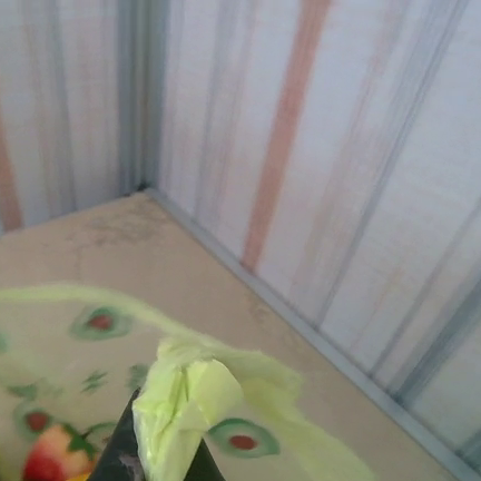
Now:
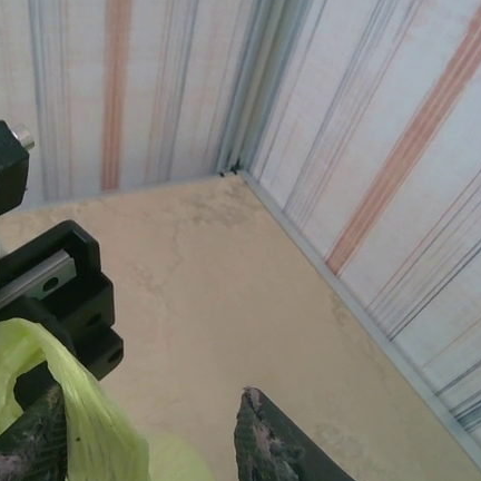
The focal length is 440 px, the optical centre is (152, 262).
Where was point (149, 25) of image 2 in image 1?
[11, 53]
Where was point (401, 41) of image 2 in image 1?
[252, 27]
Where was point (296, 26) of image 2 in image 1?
[164, 35]
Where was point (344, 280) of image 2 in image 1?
[262, 277]
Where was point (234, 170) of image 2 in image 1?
[141, 189]
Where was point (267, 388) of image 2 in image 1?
hidden
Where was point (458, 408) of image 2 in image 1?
[392, 386]
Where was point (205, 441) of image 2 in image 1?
hidden
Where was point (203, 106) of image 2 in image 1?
[92, 129]
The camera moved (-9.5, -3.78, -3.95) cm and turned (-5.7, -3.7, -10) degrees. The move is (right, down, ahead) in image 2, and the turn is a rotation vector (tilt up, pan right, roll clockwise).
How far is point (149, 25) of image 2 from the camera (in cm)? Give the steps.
Same point in image 1: (11, 53)
Lens distortion: small
With the camera's turn undone = (11, 53) rotated by (5.7, 3.7, 10) degrees = (78, -20)
Shift in x = 78 - 149 = -71 px
Pixels from centre = 78 - 152 = -74 px
Depth = (focal length · move right - pixels from centre · move ahead) / shift = (440 · (-9.5) - (-74) · (-3.95)) / (-71) = (-4180 - 292.3) / (-71) = -4472.3 / (-71) = 63.0 cm
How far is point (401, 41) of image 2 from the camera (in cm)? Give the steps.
Same point in image 1: (252, 27)
Lens distortion: small
With the camera's turn undone = (252, 27) rotated by (5.7, 3.7, 10) degrees = (336, -12)
Shift in x = 336 - 401 = -65 px
Pixels from centre = 336 - 152 = 184 px
Depth = (focal length · move right - pixels from centre · move ahead) / shift = (440 · (-9.5) - 184 · (-3.95)) / (-65) = (-4180 - (-726.8)) / (-65) = -3453.2 / (-65) = 53.1 cm
